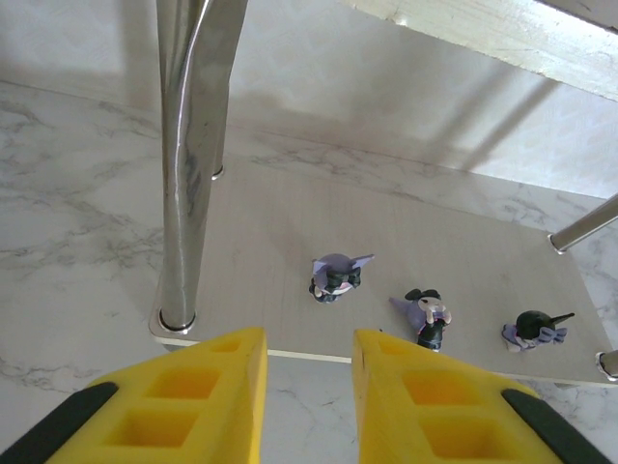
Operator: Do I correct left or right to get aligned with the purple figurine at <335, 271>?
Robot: right
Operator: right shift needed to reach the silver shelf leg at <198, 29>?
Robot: No
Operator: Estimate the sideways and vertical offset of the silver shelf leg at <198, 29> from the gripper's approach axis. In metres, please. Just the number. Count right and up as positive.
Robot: -0.030, 0.070
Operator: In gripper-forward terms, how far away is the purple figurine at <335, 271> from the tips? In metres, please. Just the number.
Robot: 0.181
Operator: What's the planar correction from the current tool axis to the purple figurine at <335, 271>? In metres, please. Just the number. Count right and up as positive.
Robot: 0.018, -0.106
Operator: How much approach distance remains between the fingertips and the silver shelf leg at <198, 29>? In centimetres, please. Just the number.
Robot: 4.2
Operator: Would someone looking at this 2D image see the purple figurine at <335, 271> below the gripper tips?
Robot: No
